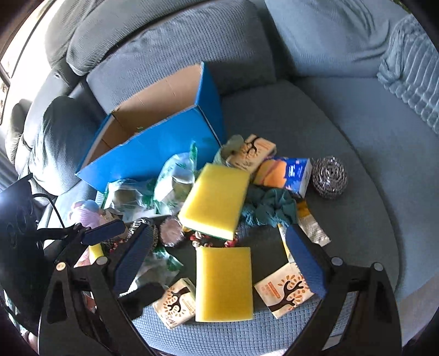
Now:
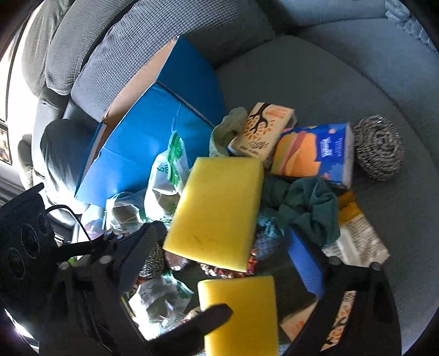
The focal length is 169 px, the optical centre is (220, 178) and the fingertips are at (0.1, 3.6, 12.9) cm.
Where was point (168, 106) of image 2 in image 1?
[198, 124]
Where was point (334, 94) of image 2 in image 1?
[308, 138]
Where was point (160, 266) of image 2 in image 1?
[154, 243]
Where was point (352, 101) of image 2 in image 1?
[321, 145]
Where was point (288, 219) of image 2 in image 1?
[263, 213]
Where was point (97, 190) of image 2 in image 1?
[103, 173]
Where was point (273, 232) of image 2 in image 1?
[251, 221]
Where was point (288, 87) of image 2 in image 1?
[276, 126]
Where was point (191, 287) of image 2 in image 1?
[181, 261]
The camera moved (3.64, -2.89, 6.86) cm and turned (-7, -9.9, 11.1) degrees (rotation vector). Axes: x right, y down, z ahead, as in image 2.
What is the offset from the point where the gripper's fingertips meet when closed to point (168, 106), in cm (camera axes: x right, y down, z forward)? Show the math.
Same point in image 1: (198, 124)
Lens distortion: significant, but it mostly cancels in the depth
Without the rotation = (198, 124) rotated by (7, 9.9, -11.1) degrees = (214, 104)
Disparity in x = 214 − 168 = 46 px
Pixels from centre = 214 − 220 = -6 px
Depth = (focal length × move right − pixels from centre × move ahead) / disparity = (169 × 3.64 − (-6) × 6.86) / 46 = (615.16 − (-41.16)) / 46 = 656.32 / 46 = 14.3 cm
Right of the camera ≈ -4.9 cm
Down from the camera ≈ -6.8 cm
Offset = (right, down, depth) − fingertips = (-4.9, -6.8, 14.3) − (0.1, 3.6, 12.9) = (-5.0, -10.4, 1.4) cm
Would the fingertips close on that exact spot? no
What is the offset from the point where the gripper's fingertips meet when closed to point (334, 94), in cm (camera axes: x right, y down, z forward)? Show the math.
Same point in image 1: (308, 138)
Lens distortion: too large to triangulate
Depth by eye ≈ 16.8 cm
Right of the camera ≈ 15.3 cm
Down from the camera ≈ -11.4 cm
Offset = (right, down, depth) − fingertips = (15.3, -11.4, 16.8) − (0.1, 3.6, 12.9) = (15.2, -15.0, 3.9) cm
Would the fingertips close on that exact spot? no
